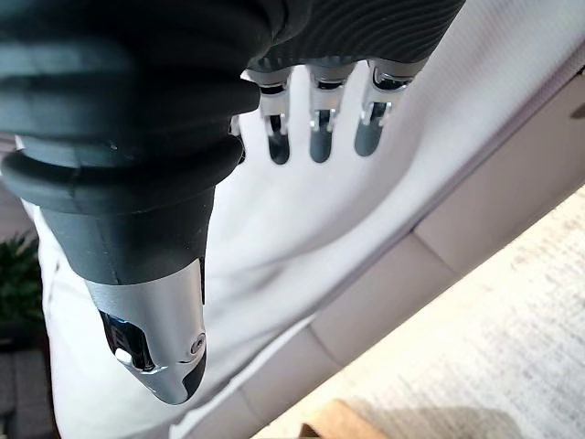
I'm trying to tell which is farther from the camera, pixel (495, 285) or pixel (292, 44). Pixel (495, 285).
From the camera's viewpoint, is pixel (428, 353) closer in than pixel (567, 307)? No.
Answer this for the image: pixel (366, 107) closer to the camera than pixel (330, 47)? No.
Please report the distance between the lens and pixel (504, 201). 31.1 cm.
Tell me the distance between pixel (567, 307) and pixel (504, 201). 25.8 cm.
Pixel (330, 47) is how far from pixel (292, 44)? 1.2 cm.
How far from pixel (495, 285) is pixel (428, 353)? 16.9 cm.
